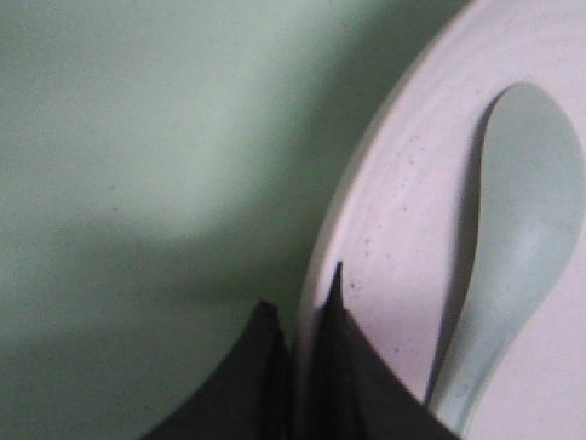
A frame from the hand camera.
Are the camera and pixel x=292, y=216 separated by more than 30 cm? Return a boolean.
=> false
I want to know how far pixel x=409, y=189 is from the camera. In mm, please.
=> ~151 mm
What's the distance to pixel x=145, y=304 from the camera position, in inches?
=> ~5.3 in
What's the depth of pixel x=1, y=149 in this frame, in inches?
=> ~4.7 in
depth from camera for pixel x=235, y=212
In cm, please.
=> ~14.6 cm
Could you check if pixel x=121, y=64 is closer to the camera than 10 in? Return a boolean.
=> true
